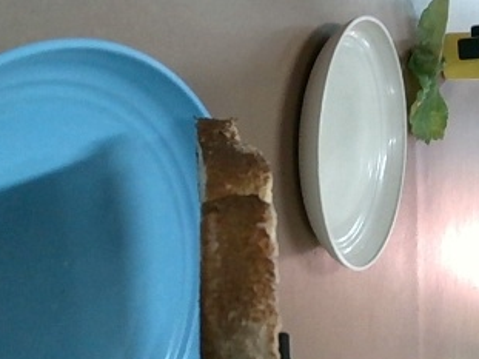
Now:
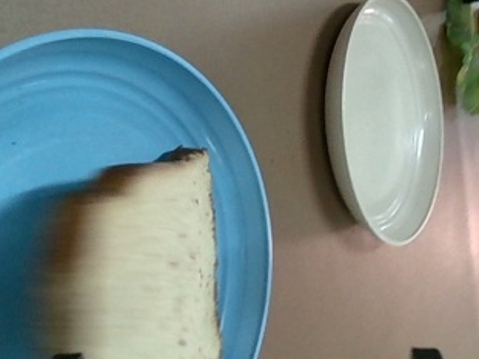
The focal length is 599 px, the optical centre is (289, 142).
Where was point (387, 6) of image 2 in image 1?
[366, 30]
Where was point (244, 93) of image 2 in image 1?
[224, 110]
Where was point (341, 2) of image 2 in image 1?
[321, 22]
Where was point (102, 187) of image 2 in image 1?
moved
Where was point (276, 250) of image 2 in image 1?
hidden
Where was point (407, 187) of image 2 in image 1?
[367, 210]
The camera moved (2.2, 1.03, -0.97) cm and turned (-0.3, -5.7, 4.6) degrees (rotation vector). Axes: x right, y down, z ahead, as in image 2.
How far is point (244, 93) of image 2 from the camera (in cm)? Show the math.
In image 1: (224, 110)
Lens distortion: small
With the camera's turn undone = (224, 110) rotated by (0.3, 5.7, -4.6) degrees = (281, 110)
Disparity in x = 281 − 244 = 37 px
Pixels from centre = 281 − 289 = -8 px
Depth = (focal length × move right − pixels from centre × move ahead) ÷ disparity = (599 × 2.2 − (-8) × (-0.97)) ÷ 37 = (1317.8 − 7.76) ÷ 37 = 1310.04 ÷ 37 = 35.4 cm
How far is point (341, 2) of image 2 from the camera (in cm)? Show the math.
In image 1: (321, 22)
Lens distortion: small
With the camera's turn undone = (321, 22) rotated by (0.3, 5.7, -4.6) degrees = (371, 13)
Disparity in x = 371 − 341 = 30 px
Pixels from centre = 371 − 289 = 82 px
Depth = (focal length × move right − pixels from centre × move ahead) ÷ disparity = (599 × 2.2 − 82 × (-0.97)) ÷ 30 = (1317.8 − (-79.54)) ÷ 30 = 1397.34 ÷ 30 = 46.6 cm
